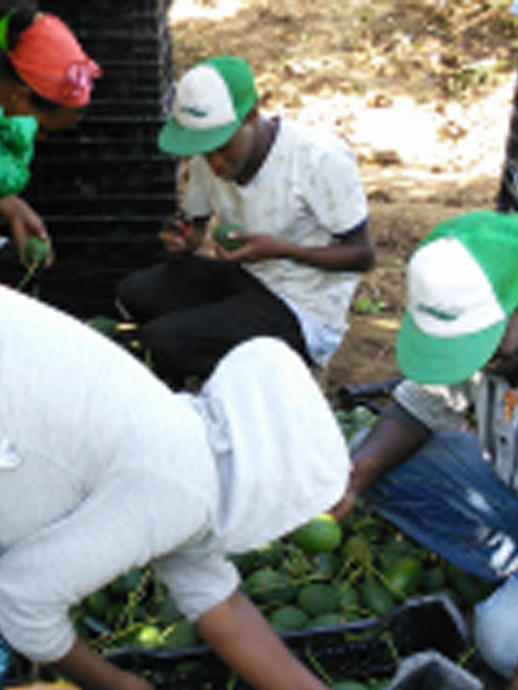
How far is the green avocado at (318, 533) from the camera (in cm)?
239.5
